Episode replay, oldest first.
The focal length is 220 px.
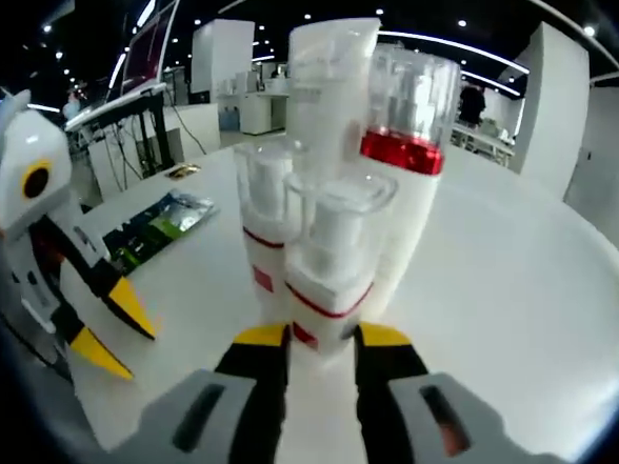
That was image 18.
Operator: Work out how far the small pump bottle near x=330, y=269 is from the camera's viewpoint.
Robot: 3.2 inches.
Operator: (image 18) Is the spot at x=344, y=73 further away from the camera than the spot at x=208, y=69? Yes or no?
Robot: No.
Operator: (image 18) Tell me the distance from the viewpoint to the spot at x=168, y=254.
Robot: 7.8 inches.
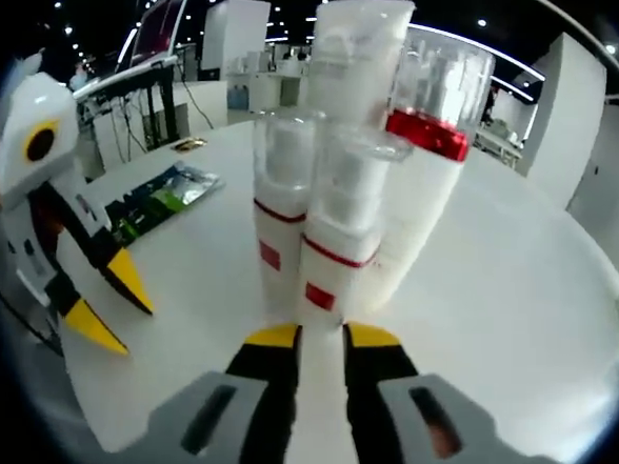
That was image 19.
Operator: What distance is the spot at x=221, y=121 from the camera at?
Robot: 69.6 inches.
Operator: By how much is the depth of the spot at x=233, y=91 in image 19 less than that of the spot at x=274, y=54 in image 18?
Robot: 31.1 inches.
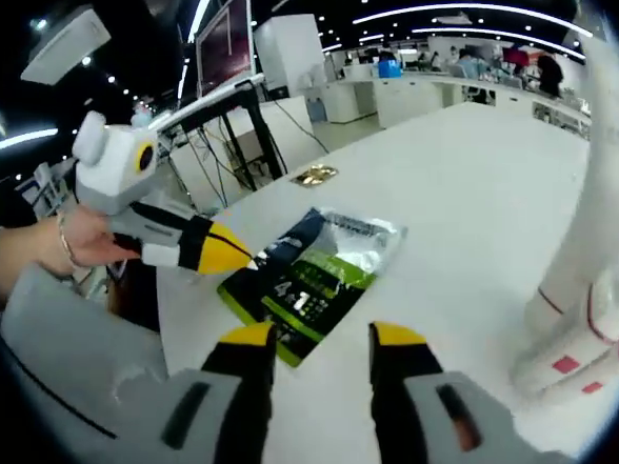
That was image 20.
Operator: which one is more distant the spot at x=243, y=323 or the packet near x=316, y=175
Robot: The packet near x=316, y=175.
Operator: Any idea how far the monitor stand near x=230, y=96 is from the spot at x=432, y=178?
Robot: 14.8 inches.
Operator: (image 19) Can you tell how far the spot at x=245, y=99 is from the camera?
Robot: 131.1 inches.
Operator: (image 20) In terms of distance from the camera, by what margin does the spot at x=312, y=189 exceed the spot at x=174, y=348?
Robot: 6.1 inches.
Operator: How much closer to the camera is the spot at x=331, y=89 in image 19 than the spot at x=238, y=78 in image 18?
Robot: 120.1 inches.
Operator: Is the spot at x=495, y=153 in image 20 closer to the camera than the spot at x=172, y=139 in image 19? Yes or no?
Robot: Yes.
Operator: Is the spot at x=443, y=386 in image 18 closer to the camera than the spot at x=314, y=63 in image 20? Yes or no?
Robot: Yes.
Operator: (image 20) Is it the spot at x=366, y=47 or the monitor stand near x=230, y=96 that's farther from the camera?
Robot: The spot at x=366, y=47.
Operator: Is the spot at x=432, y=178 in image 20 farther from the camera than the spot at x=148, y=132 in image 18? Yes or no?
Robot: No.
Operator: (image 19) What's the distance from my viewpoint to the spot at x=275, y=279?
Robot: 4.9 inches.
